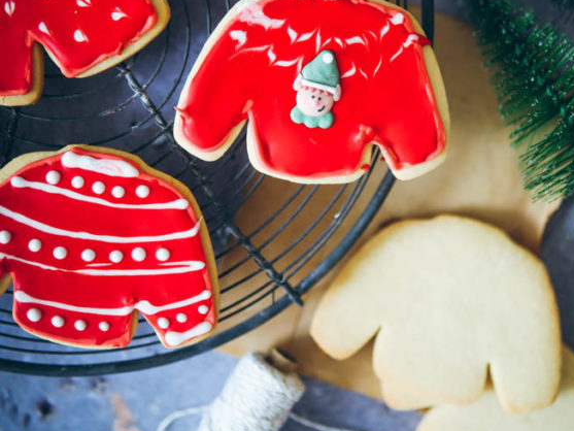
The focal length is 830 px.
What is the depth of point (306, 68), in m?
0.251
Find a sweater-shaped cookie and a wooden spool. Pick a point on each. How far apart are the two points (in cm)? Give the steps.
Sweater-shaped cookie: at (317, 87), depth ≈ 25.1 cm
Wooden spool: at (283, 368), depth ≈ 30.4 cm
Gap across the image ≈ 10.0 cm
Depth gap = 30.4 − 25.1 = 5.3 cm
Straight-line distance = √(gap across the image² + depth gap²) = √(10.0² + 5.3²) = 11.3 cm
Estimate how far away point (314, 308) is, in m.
0.315
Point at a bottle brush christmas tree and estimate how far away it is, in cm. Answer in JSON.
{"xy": [565, 109], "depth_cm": 26.0}
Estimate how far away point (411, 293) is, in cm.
30.3
